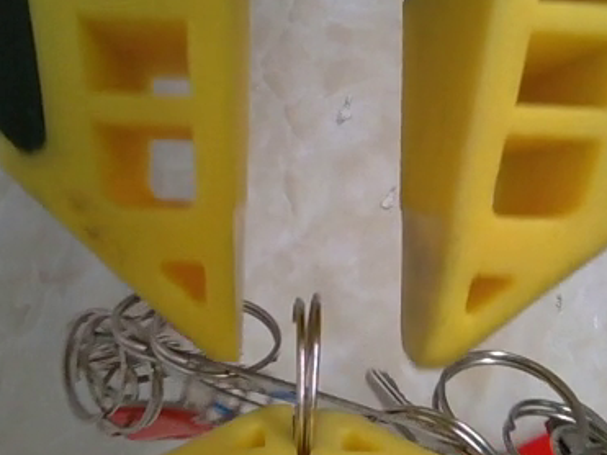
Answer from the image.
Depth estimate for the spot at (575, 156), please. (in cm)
approximately 7.2cm

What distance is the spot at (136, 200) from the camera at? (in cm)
approximately 7.4cm

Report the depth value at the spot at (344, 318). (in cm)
approximately 28.3cm

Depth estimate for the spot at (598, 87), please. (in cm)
approximately 6.9cm

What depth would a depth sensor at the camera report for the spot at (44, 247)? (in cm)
approximately 32.3cm

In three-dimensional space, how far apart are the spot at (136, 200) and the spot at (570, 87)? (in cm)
approximately 5.2cm

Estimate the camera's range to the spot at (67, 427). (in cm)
approximately 28.9cm

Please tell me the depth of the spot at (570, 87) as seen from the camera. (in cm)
approximately 7.4cm

